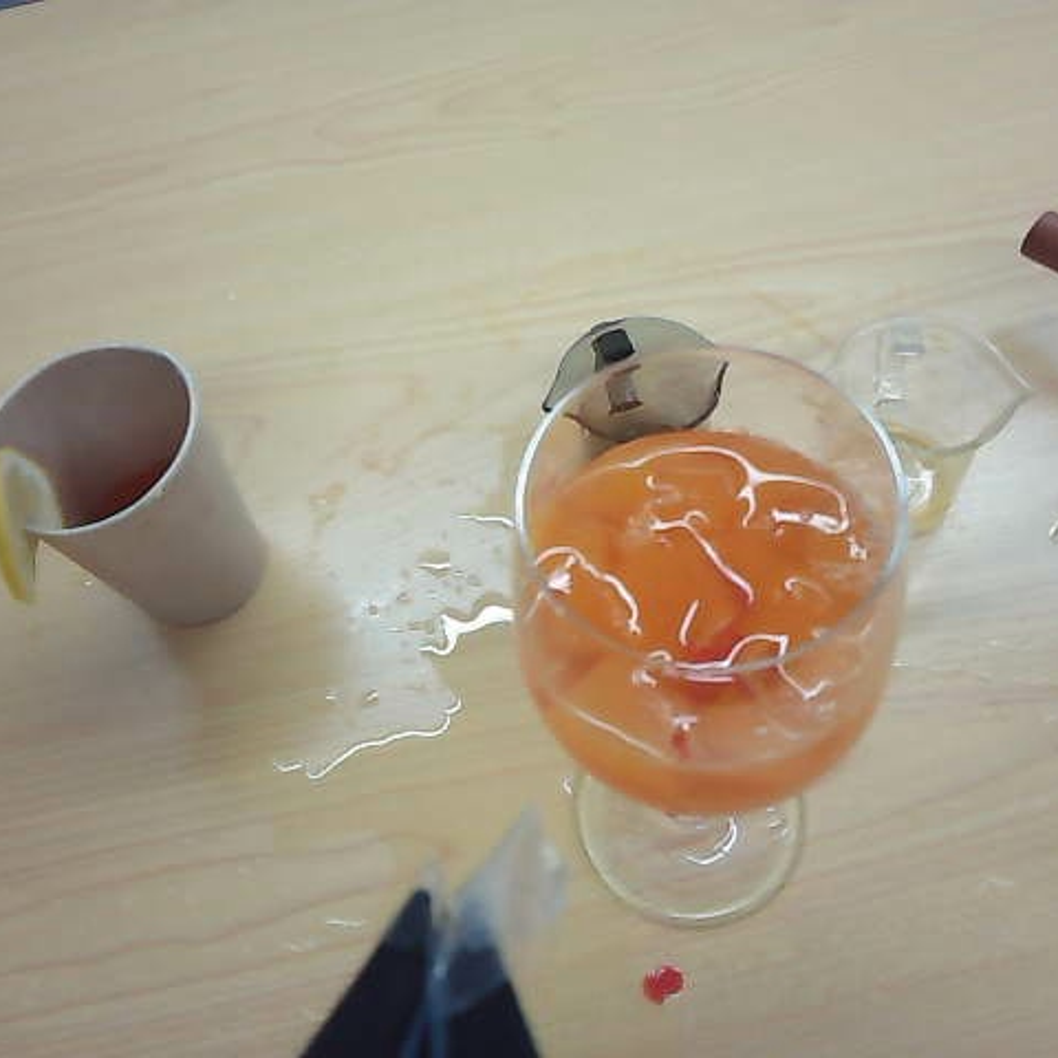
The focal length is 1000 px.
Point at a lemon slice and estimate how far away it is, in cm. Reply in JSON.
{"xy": [18, 490], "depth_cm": 30.4}
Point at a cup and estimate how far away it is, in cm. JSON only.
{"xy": [159, 527], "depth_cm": 32.7}
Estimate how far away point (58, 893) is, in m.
0.348
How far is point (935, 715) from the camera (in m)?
0.345
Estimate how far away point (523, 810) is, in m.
0.344
